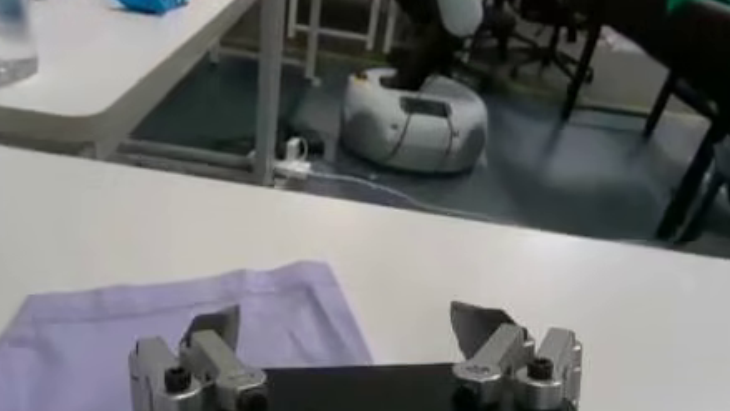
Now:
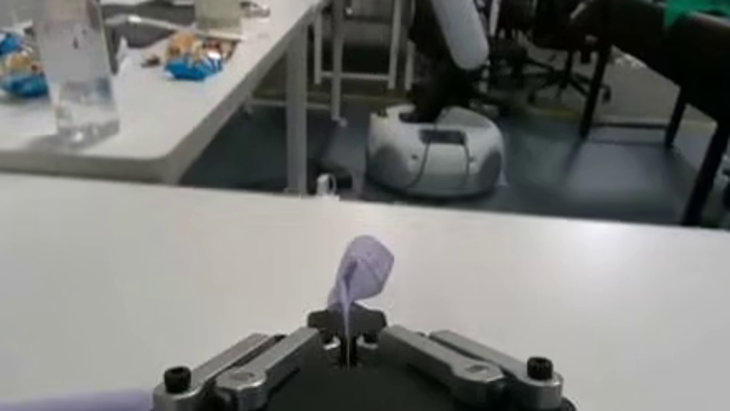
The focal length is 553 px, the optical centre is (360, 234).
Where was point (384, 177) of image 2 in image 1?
[359, 146]
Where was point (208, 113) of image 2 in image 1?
[166, 58]
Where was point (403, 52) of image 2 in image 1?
[384, 11]
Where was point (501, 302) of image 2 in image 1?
[601, 393]
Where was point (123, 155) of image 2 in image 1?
[39, 107]
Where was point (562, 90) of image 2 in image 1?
[545, 68]
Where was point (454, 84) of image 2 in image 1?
[441, 51]
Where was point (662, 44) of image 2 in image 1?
[662, 28]
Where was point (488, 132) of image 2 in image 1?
[473, 106]
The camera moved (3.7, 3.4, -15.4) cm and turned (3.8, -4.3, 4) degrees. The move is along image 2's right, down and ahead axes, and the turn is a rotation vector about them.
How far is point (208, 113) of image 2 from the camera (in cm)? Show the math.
Same point in image 1: (166, 58)
Lens distortion: small
Without the rotation = (166, 58) rotated by (-3.8, 4.3, -4) degrees = (204, 113)
Disparity in x = 204 - 208 = -4 px, too small to triangulate
Depth by eye ~ 73.6 cm
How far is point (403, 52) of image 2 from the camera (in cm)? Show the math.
Same point in image 1: (384, 11)
Lens distortion: small
Without the rotation = (384, 11) rotated by (-3.8, 4.3, -4) degrees = (411, 49)
Disparity in x = 411 - 403 = 8 px, too small to triangulate
Depth by eye ~ 379.1 cm
